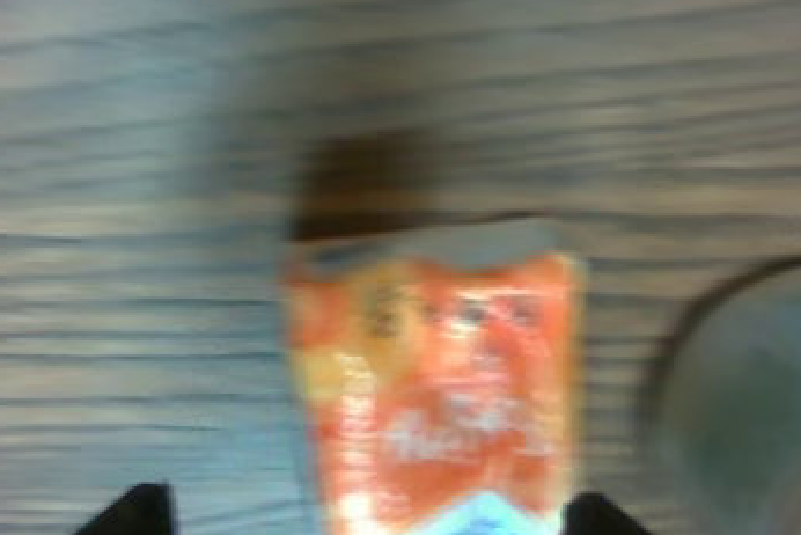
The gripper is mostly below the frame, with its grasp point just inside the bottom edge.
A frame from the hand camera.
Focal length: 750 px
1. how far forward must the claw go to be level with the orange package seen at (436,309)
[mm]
roughly 33 mm
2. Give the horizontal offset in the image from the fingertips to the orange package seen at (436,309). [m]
right 0.01 m
